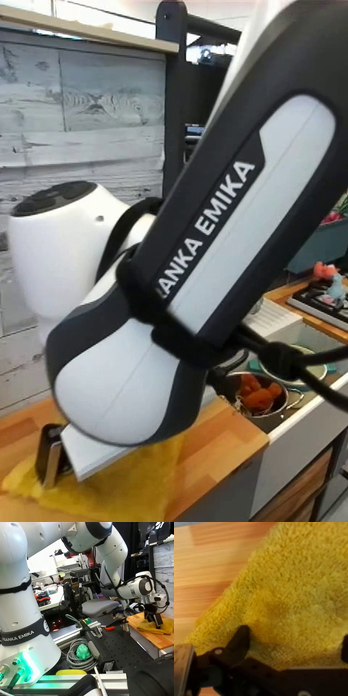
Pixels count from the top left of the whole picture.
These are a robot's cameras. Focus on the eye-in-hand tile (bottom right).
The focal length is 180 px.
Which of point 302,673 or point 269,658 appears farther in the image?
point 269,658

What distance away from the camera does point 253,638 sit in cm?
14.6

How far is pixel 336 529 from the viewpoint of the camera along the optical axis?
109 mm

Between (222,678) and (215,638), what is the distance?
0.04 metres

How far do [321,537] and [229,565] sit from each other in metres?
0.07

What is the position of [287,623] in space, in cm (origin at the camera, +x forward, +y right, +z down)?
(13.5, 2.0, 1.2)

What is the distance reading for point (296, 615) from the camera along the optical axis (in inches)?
5.19

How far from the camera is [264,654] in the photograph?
0.15m

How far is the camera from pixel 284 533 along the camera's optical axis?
0.11m

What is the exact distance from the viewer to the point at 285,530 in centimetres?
11.2

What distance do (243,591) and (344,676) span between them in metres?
0.08

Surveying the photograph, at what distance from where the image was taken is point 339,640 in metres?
0.13

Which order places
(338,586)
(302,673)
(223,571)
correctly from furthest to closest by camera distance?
1. (223,571)
2. (338,586)
3. (302,673)

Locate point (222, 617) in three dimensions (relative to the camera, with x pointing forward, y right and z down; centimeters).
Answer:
(13.5, -3.0, 0.6)

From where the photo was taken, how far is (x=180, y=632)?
176 millimetres

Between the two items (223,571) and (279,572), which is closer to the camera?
(279,572)

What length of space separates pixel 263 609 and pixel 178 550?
0.276 feet

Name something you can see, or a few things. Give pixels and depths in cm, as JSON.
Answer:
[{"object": "yellow cloth", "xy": [316, 582], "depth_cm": 12.2}]
